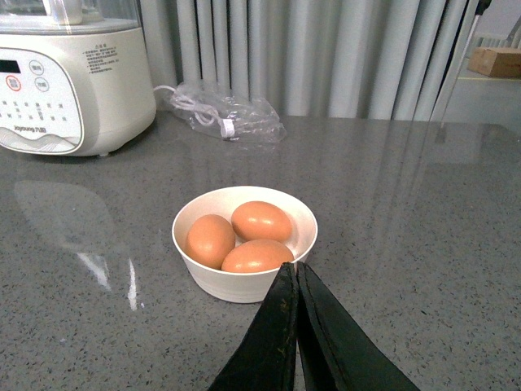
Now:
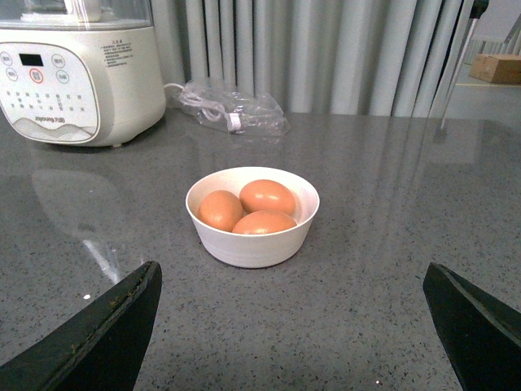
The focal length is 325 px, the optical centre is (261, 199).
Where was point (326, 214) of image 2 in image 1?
[324, 236]
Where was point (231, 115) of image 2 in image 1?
[225, 121]
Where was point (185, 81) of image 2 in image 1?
[176, 82]
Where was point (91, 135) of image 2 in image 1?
[75, 146]
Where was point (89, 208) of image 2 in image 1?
[70, 229]
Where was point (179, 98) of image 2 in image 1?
[171, 101]
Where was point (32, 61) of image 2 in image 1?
[8, 68]
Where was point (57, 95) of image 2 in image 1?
[36, 104]
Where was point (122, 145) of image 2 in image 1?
[109, 154]
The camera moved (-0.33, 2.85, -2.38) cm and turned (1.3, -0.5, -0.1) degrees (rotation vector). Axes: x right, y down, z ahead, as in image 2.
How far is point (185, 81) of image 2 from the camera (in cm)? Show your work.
Same point in image 1: (176, 82)
Lens distortion: small
Corrected for the turn = (176, 82) rotated by (-1.3, 0.5, 0.1) degrees = (180, 90)
Disparity in y = 90 - 81 = 9 px, too small to triangulate
Depth ~ 70.3 cm
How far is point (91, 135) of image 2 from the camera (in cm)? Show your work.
Same point in image 1: (75, 146)
Lens distortion: small
Corrected for the turn = (75, 146) rotated by (-1.3, 0.5, 0.1) degrees = (79, 153)
Disparity in y = 153 - 135 = 18 px
Pixels from centre = 153 - 199 = -46 px
Depth = (focal length * move down - pixels from centre * move ahead) / disparity = (325 * 2.85 - (-46) * (-2.38)) / 18 = (926.25 - 109.48) / 18 = 816.77 / 18 = 45.4 cm
